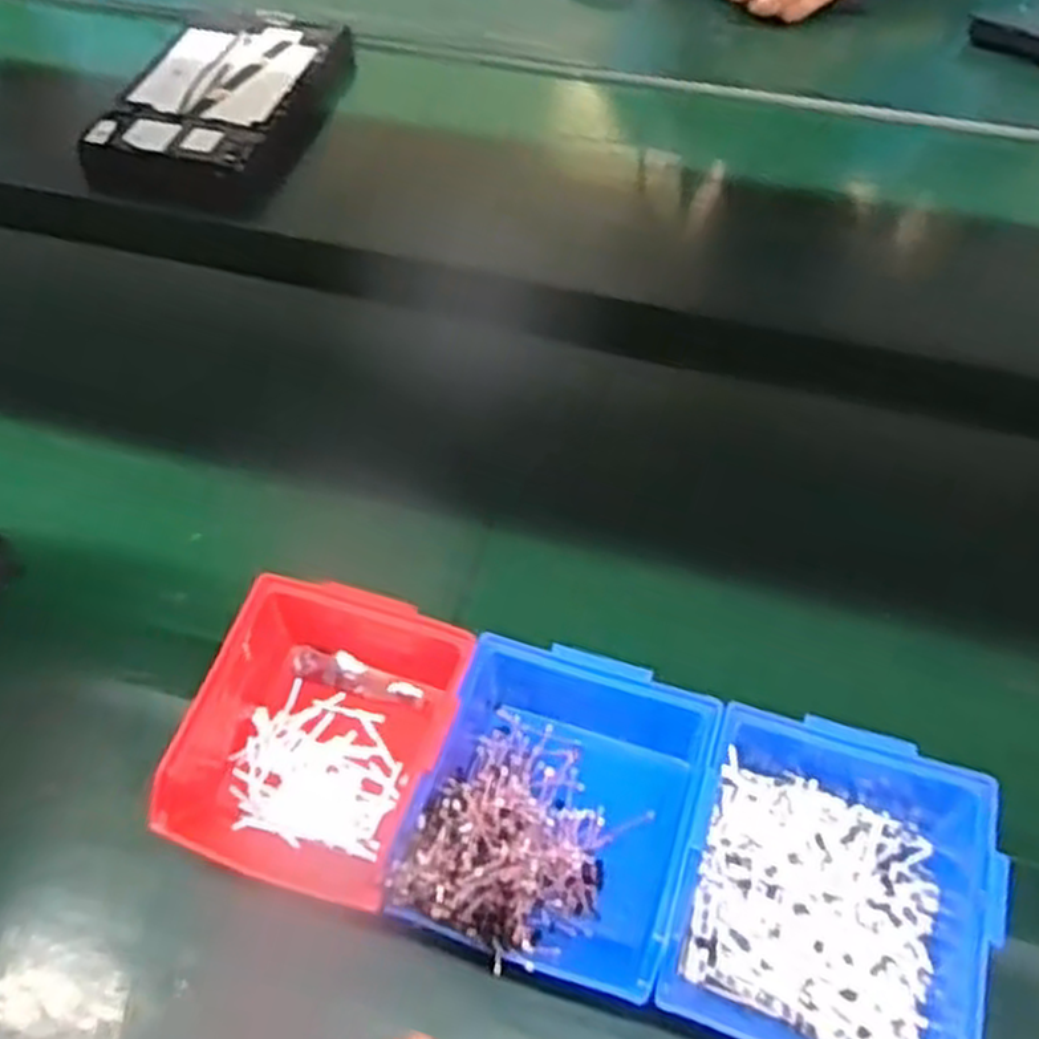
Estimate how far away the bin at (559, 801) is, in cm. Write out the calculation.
Opposite edges: (602, 658), (508, 967)
True size ≈ 15.0 cm
Size in the image = √((602 − 508)² + (967 − 658)²) = 323 px
Focal length ≈ 1050 px
Distance from the camera = focal length × true size / size in the image = 1050 × 15.0 / 323 = 48.8 cm
